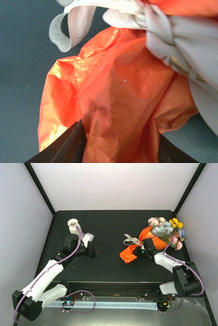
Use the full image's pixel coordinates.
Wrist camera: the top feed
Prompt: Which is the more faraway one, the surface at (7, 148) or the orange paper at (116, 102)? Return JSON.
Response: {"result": "surface at (7, 148)"}

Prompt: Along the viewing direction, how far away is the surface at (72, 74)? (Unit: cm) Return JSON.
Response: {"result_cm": 12.5}

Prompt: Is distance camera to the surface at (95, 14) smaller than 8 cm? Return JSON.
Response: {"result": false}

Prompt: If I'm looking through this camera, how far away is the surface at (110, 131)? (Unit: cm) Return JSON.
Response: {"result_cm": 7.3}

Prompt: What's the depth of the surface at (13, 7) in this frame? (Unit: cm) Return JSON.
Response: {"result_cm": 23.7}

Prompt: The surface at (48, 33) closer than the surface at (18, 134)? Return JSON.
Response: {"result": true}

